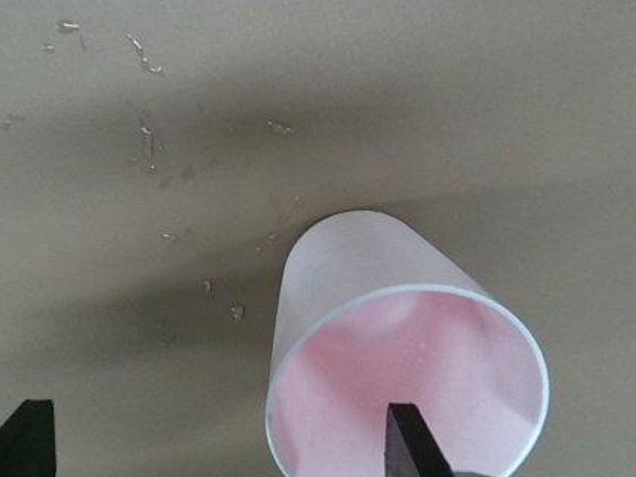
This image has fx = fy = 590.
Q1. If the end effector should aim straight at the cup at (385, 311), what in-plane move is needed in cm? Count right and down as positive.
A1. +6.0, -1.0

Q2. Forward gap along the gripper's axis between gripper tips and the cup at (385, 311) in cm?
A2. 7.2

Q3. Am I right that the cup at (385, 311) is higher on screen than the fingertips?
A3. yes

